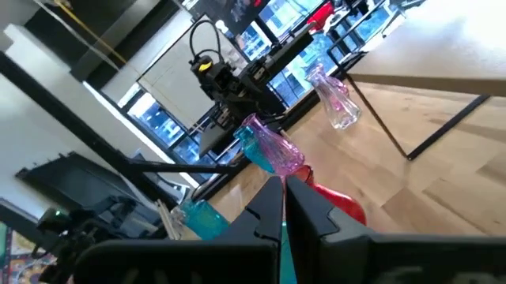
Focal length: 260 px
- hey, quick one: if someone slid the red vase at (341,200) over to the ribbed pink vase at (283,155), would it be getting closer to the camera or farther from it?
- Farther
- In this photo, is the red vase at (341,200) on the left or the right side of the gripper?
- Right
- Picture-wise, is the red vase at (341,200) up or down from the ribbed pink vase at (283,155)?
- Down
